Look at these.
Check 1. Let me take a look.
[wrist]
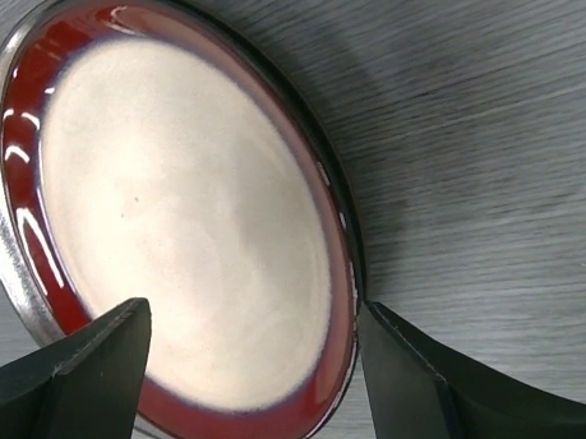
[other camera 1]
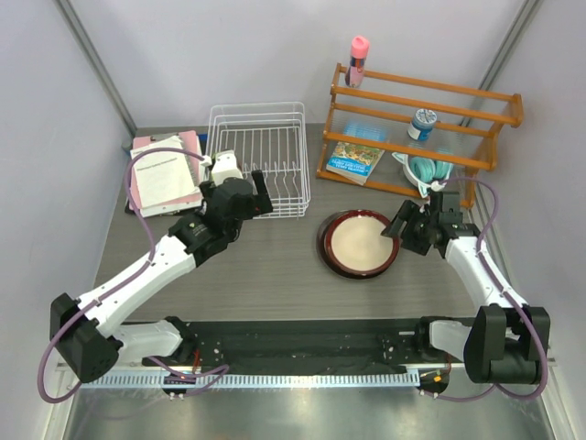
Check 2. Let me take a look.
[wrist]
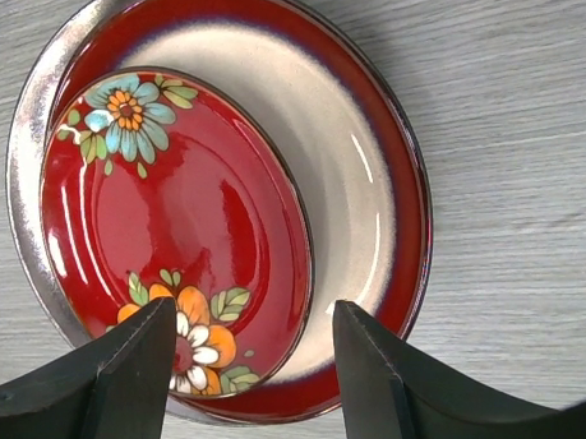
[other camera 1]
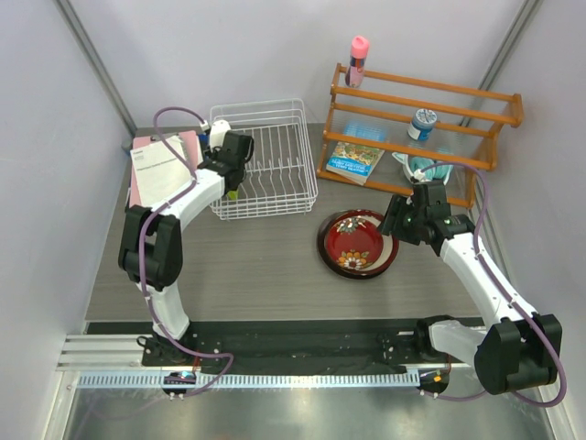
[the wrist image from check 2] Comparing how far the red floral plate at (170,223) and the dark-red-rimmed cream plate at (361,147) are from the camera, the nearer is the dark-red-rimmed cream plate.
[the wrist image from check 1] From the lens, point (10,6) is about 25.4 centimeters away.
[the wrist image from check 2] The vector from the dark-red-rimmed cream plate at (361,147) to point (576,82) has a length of 9.1 centimeters.
